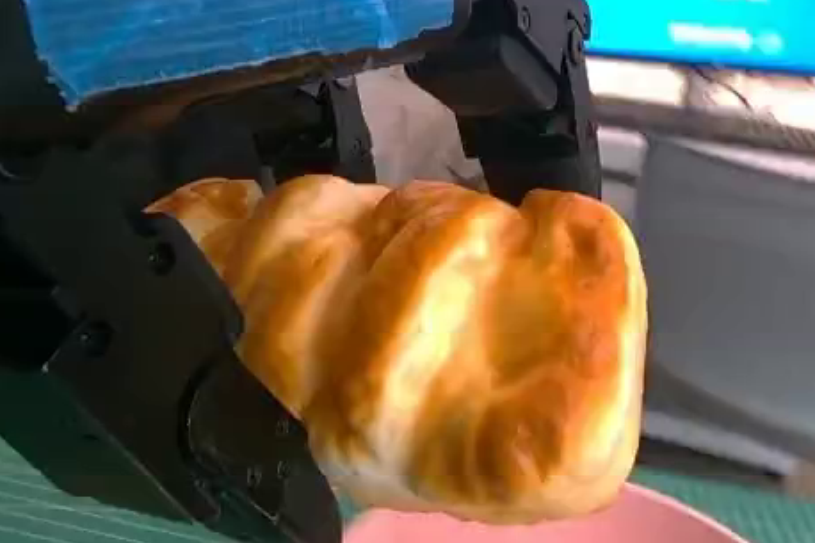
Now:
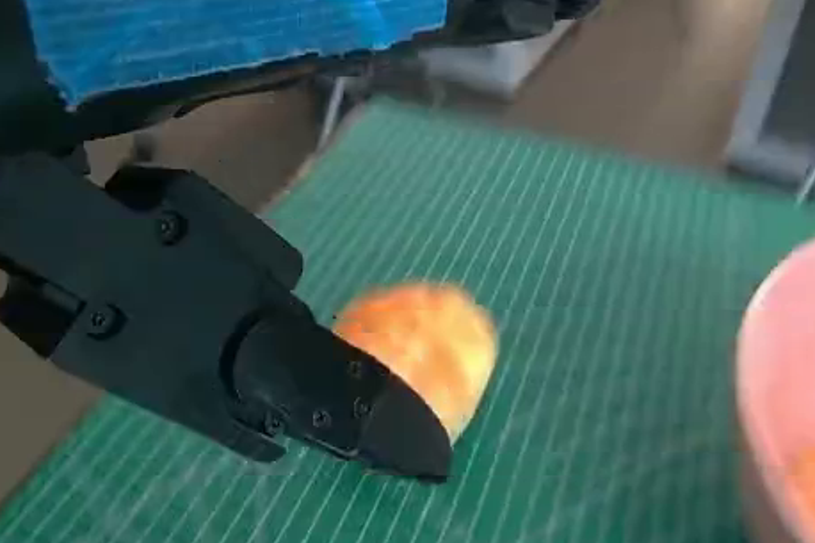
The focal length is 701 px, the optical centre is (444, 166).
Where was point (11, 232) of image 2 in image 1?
on the gripper
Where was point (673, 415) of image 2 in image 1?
out of view
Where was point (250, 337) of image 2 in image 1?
on the gripper
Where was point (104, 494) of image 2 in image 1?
out of view
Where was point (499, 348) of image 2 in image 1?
out of view
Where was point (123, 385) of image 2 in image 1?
on the gripper
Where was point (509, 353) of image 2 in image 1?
out of view
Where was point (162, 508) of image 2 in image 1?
out of view
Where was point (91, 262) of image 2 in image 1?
on the gripper
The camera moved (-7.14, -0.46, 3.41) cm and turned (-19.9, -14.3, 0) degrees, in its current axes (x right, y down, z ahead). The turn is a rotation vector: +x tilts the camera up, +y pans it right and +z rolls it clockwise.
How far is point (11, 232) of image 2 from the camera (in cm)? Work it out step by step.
Match in image 1: it moves with the camera, so can't triangulate
Depth ≈ 7.0 cm
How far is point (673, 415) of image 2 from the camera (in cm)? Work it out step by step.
Match in image 1: out of view, so can't triangulate
Depth ≈ 32.0 cm
